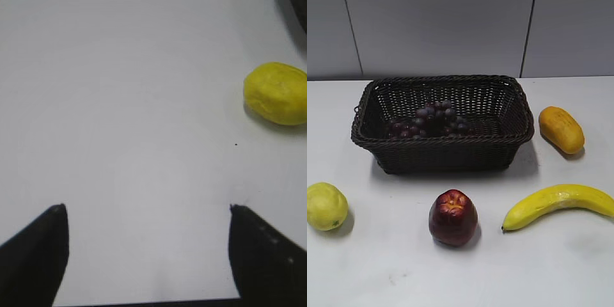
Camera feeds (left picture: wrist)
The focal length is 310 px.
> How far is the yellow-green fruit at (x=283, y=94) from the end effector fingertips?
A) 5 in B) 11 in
B)
